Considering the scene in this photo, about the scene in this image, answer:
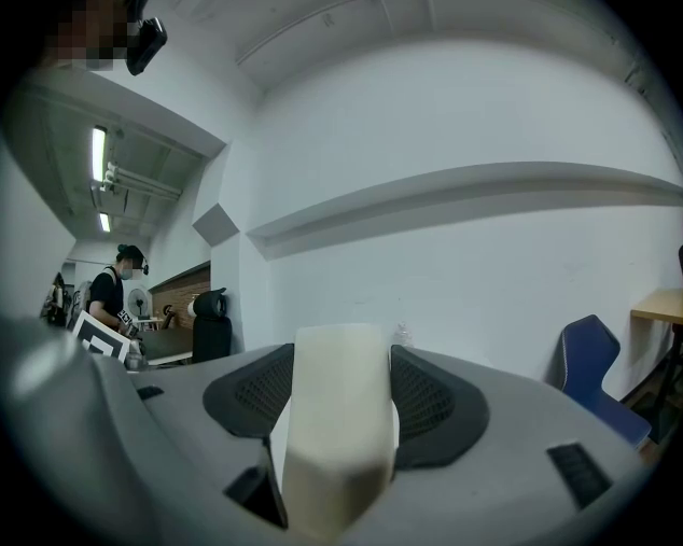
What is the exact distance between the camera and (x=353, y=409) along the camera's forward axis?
2.80 inches

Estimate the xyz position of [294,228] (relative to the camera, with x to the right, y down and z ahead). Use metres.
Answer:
(-0.241, -0.227, 0.805)

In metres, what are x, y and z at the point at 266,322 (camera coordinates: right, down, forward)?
(-0.414, 0.275, 0.837)

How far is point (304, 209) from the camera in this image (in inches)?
24.56

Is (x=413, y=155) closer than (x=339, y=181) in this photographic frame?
Yes

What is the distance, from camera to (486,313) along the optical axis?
46.6 cm

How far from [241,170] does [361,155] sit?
706 mm

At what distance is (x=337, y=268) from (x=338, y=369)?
62.8 centimetres

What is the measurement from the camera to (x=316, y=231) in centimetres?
75.2

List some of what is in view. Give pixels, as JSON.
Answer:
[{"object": "pale block", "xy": [334, 430]}]

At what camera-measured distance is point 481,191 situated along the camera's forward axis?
1.539 ft

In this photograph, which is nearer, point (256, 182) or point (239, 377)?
point (239, 377)

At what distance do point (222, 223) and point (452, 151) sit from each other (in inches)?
42.17

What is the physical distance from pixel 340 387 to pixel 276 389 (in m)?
0.034

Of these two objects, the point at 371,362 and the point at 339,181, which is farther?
the point at 339,181

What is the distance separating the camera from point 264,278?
86.2 cm

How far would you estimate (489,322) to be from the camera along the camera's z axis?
0.459 m

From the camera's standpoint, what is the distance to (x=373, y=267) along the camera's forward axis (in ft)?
2.104
